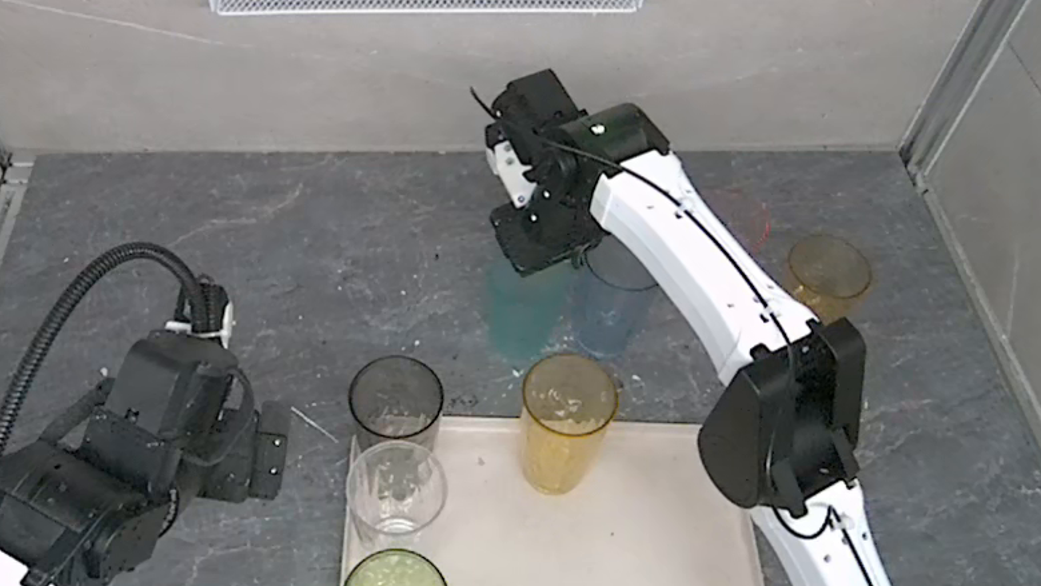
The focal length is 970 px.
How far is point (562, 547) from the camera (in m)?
0.90
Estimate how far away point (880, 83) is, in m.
1.20
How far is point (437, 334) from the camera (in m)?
1.06
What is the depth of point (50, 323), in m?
0.52
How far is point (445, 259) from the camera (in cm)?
113.4
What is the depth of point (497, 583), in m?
0.94
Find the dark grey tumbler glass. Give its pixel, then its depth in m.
(391, 399), 0.858 m
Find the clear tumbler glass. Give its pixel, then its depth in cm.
(398, 487), 87.0 cm
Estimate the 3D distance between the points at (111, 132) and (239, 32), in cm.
24.1
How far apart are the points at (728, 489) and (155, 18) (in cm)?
79.6
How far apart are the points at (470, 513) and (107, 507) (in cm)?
49.1
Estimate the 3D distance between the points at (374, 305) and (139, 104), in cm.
39.8
